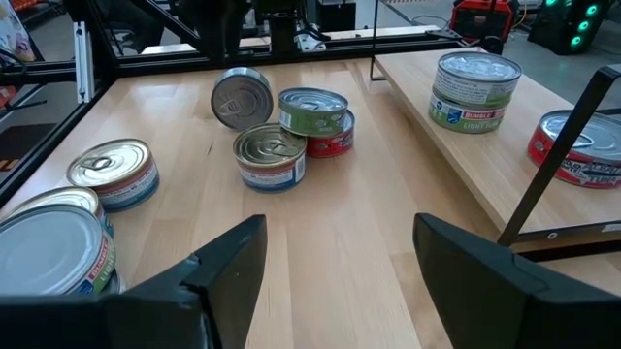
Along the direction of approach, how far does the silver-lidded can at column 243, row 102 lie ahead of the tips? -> 35.4 cm
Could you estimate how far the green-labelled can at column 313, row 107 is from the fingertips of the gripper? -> 27.2 cm
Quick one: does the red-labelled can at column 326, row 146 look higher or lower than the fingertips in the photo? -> higher
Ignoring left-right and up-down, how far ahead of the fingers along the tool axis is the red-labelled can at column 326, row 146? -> 28.8 cm
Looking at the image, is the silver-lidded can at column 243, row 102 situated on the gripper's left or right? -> left
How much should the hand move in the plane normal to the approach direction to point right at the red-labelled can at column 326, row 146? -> 1.2 cm to the right, 5.3 cm down
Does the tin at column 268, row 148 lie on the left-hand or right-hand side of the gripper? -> left
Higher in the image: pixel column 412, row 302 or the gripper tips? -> the gripper tips
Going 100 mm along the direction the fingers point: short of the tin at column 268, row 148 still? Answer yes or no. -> yes
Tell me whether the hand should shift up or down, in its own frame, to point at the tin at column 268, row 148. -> down
